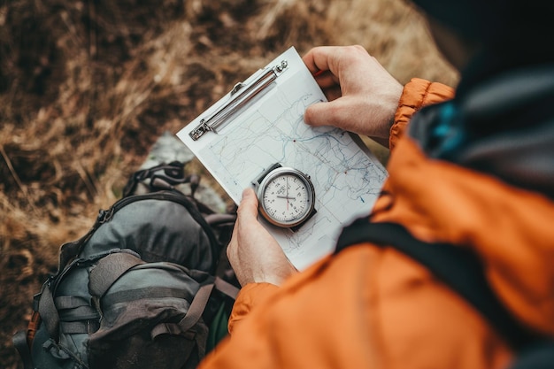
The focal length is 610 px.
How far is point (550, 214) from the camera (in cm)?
44.7
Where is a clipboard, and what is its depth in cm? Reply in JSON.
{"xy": [290, 144], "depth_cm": 77.5}
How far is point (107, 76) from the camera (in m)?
1.01
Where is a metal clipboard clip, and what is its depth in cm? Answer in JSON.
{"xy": [238, 100], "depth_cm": 75.6}
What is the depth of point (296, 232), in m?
0.76
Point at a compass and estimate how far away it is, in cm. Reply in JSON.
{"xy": [285, 196], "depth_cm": 75.3}
